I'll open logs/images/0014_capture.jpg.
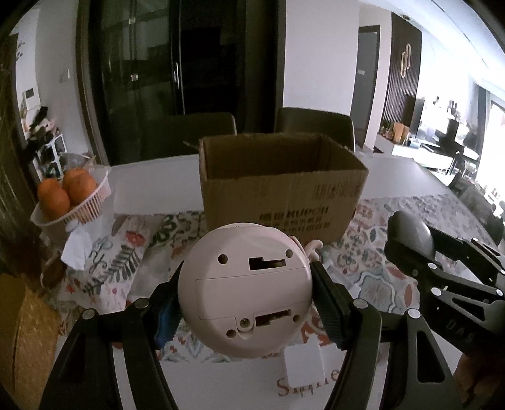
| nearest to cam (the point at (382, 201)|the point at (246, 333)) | The point at (246, 333) |
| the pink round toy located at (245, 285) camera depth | 8 cm |
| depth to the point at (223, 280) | 8 cm |
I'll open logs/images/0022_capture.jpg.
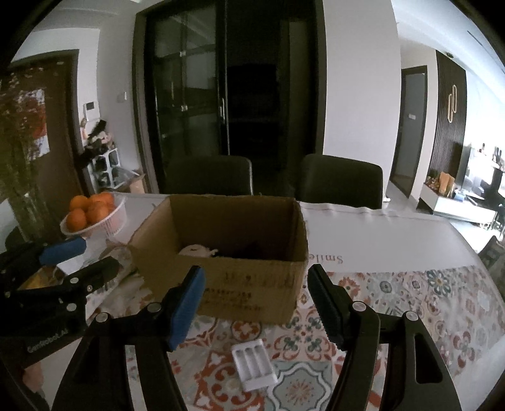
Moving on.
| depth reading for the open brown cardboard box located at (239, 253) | 39 cm |
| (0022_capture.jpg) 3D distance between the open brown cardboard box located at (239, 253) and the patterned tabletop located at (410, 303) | 38 cm |
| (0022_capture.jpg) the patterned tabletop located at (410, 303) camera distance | 27 cm |
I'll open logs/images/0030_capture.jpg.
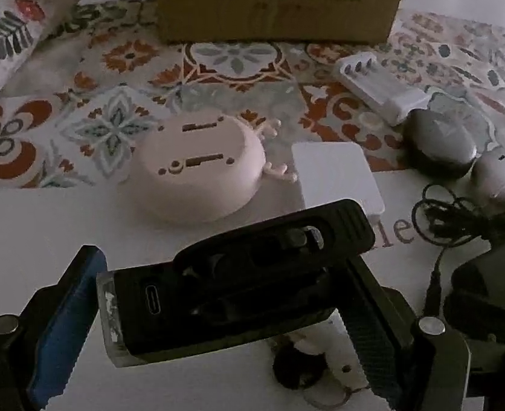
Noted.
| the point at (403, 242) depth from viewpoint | 20 cm |
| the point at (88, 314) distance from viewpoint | 9 cm |
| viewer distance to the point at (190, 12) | 27 cm |
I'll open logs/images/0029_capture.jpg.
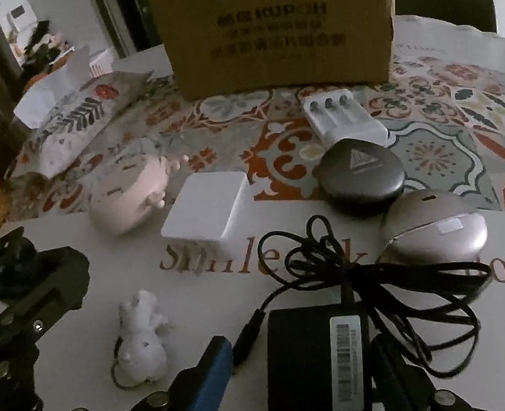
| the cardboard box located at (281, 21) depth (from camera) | 24 cm |
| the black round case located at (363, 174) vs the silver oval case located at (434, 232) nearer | The silver oval case |
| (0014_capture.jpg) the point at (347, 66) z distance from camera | 114 cm |
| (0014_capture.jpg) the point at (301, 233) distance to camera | 29 cm |
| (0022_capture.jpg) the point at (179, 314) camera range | 7 cm |
